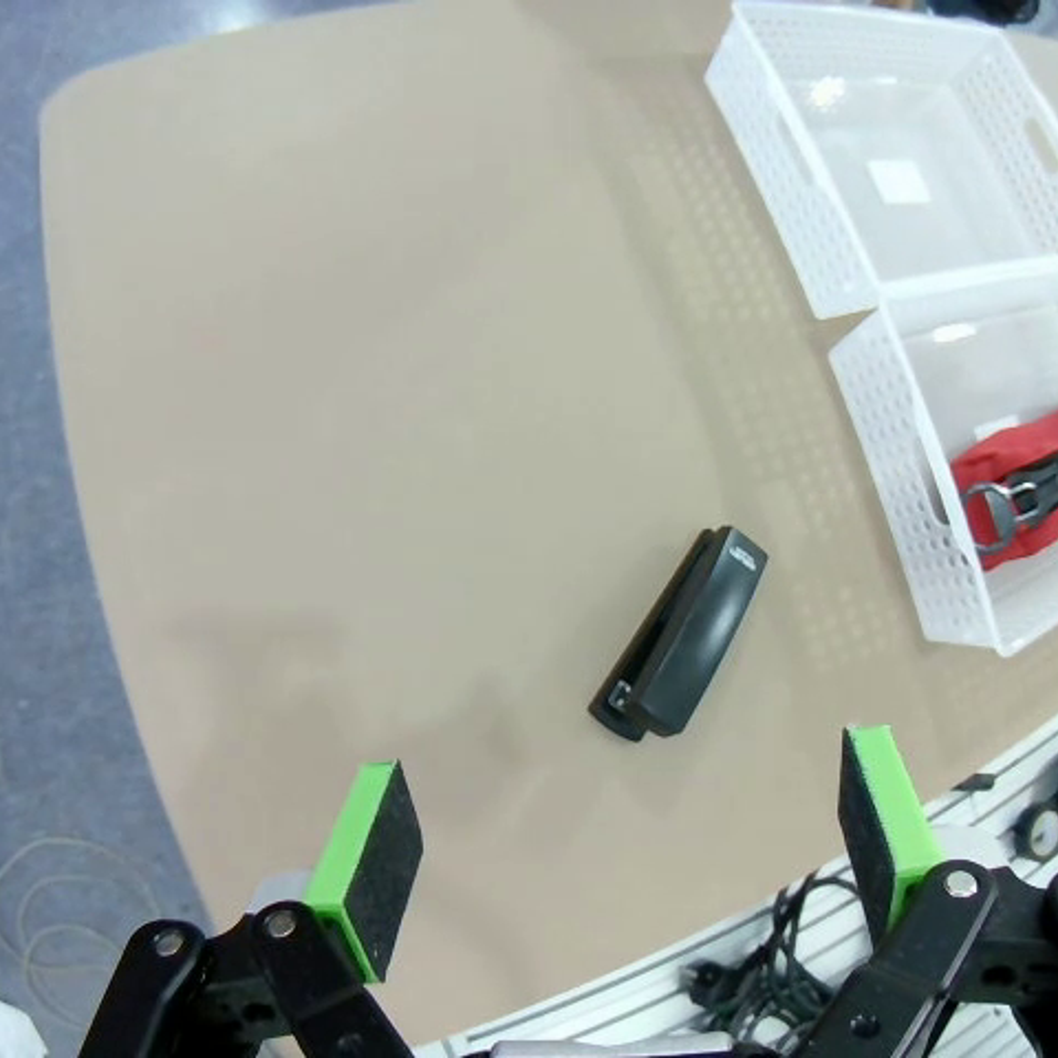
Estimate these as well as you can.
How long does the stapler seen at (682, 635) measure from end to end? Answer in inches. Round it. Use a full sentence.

The length of the stapler seen at (682, 635) is about 5 inches.

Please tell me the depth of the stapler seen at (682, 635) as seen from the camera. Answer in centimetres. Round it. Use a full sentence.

From where the picture was taken, the stapler seen at (682, 635) is about 38 centimetres away.

